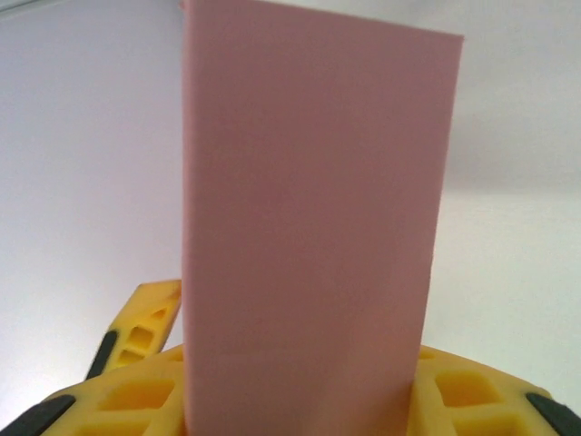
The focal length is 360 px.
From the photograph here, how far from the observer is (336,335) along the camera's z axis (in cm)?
6.1

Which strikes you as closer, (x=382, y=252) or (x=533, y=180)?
(x=382, y=252)

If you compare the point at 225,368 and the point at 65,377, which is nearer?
the point at 225,368

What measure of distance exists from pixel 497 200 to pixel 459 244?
0.066 m

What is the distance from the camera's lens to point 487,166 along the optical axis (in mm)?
223

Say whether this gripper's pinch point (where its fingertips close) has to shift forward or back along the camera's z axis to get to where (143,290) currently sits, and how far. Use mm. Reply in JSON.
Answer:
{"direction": "forward", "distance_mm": 84}

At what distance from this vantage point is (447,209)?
0.278 meters

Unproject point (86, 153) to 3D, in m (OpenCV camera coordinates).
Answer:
(-0.283, -0.087, 0.484)

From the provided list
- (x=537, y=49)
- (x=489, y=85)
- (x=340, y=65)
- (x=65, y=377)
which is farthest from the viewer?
(x=65, y=377)

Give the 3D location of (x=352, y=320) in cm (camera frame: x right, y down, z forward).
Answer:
(1.0, 1.8, 6.1)

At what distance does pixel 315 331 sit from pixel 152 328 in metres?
0.141

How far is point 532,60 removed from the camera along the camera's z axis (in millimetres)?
168

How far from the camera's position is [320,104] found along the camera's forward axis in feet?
0.176

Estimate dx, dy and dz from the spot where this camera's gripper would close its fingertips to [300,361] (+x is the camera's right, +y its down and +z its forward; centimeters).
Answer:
(0.0, -1.1, -3.3)

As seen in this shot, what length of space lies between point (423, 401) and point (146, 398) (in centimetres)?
5.2

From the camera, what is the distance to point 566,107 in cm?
16.4

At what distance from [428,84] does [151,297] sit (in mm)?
162

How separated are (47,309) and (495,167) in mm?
607

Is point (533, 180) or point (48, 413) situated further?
point (533, 180)

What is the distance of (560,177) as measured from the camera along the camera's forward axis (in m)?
0.183

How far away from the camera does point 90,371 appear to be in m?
0.175

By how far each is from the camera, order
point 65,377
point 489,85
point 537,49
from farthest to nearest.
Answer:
point 65,377, point 489,85, point 537,49

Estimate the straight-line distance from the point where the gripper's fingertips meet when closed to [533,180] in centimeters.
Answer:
18.0

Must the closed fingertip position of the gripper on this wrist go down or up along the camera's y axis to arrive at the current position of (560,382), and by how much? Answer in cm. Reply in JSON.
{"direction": "down", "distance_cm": 8.5}

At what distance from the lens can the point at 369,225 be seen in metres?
0.059

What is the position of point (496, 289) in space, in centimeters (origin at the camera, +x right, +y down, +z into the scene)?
(15.6, 5.5, 27.0)
